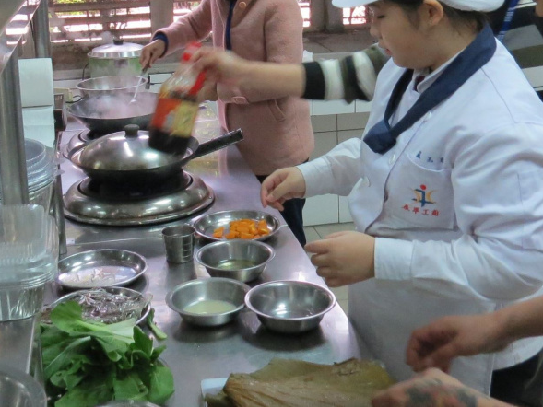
Measure how far the pot lid @ x=123, y=153 and point x=377, y=197 are from each other. Give it in feet. Round it. Spell it out. Three feet
Of point x=284, y=31 and the metal wok @ x=139, y=156, which is a longer way from the camera? Point x=284, y=31
Where along the depth axis is the pot lid @ x=123, y=153, counting from the camera (feet)? Round it. Spell it out. Nine feet
